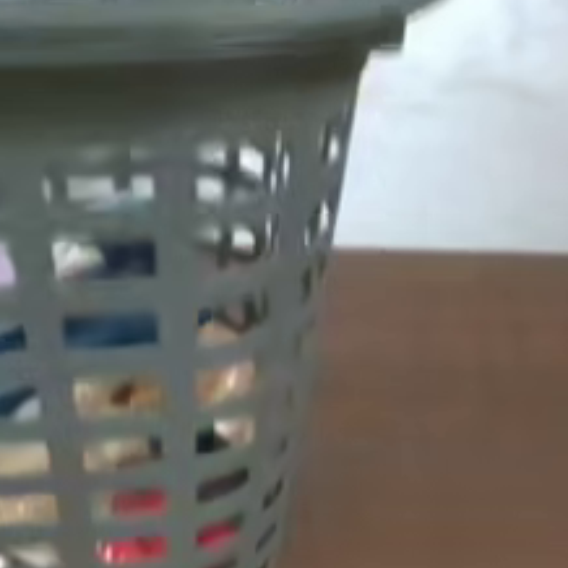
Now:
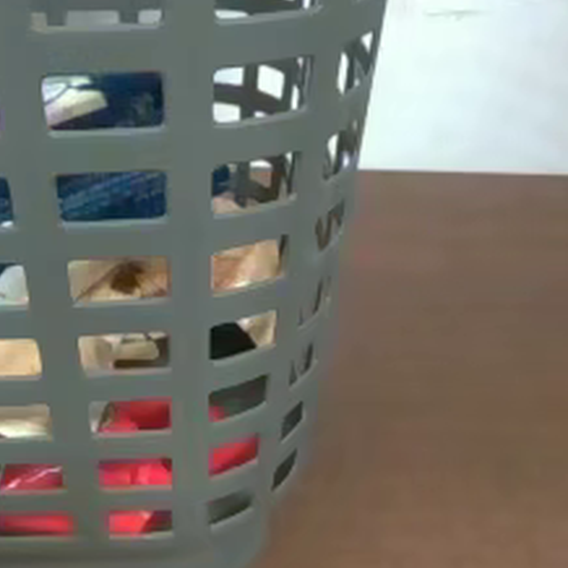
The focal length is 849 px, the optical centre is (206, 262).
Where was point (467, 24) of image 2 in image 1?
[428, 119]
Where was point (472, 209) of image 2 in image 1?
[435, 288]
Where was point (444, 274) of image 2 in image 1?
[407, 358]
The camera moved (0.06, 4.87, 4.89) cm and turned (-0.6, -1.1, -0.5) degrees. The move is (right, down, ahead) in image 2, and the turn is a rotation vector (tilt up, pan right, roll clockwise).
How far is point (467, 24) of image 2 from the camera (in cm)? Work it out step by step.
In image 1: (428, 119)
Lens distortion: small
Corrected for the turn = (428, 119) rotated by (0.6, 1.1, 0.5) degrees = (447, 111)
Shift in y = 111 − 24 = 87 px
Pixels from centre = 111 − 262 = -151 px
Depth = (focal length × move down − pixels from centre × move ahead) ÷ shift = (849 × 4.87 − (-151) × 4.89) ÷ 87 = (4134.63 − (-738.39)) ÷ 87 = 4873.02 ÷ 87 = 56.0 cm
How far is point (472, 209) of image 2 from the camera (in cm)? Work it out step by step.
In image 1: (435, 288)
Lens distortion: small
Corrected for the turn = (435, 288) rotated by (0.6, 1.1, 0.5) degrees = (452, 281)
Shift in y = 281 − 209 = 72 px
Pixels from centre = 281 − 262 = 19 px
Depth = (focal length × move down − pixels from centre × move ahead) ÷ shift = (849 × 4.87 − 19 × 4.89) ÷ 72 = (4134.63 − 92.91) ÷ 72 = 4041.72 ÷ 72 = 56.1 cm
